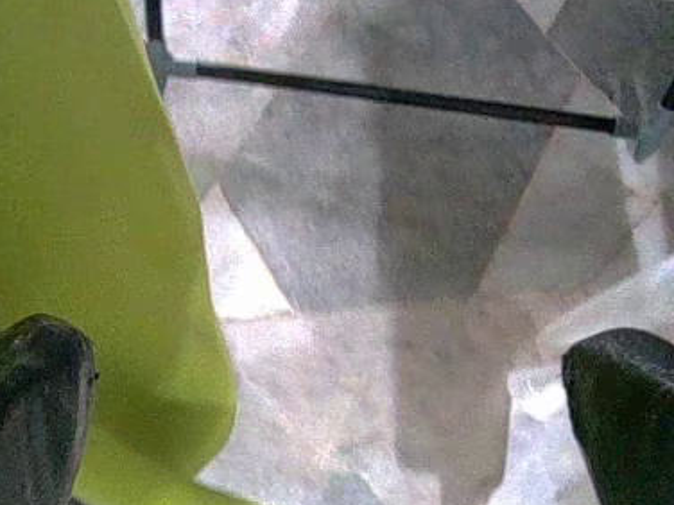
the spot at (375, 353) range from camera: 692 millimeters
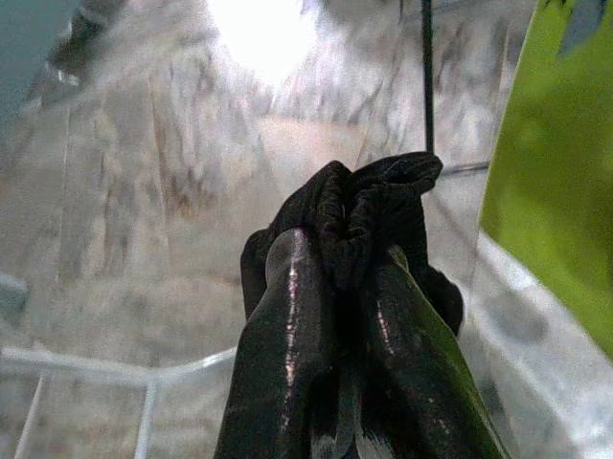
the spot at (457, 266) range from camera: 740 millimeters
